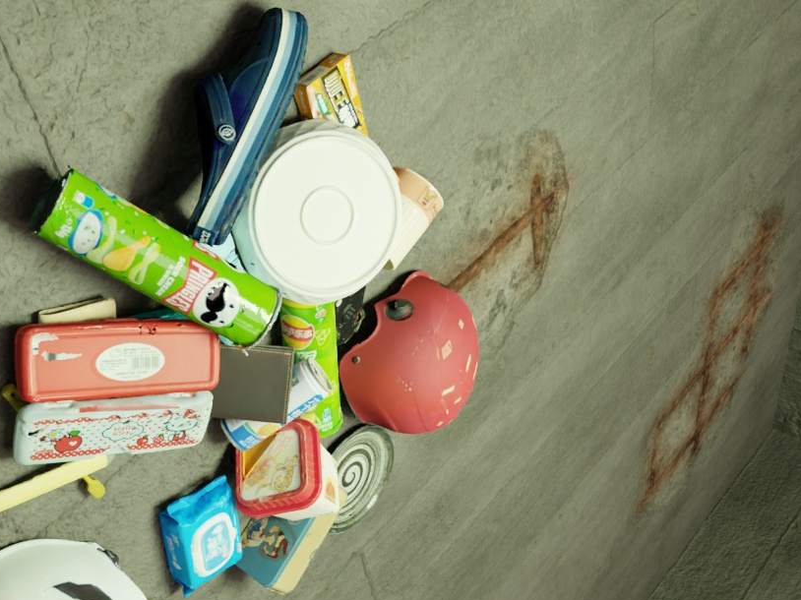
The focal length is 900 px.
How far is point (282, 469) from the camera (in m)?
1.090
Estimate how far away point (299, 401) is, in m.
1.064
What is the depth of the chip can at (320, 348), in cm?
113.9
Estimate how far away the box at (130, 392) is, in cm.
89.7
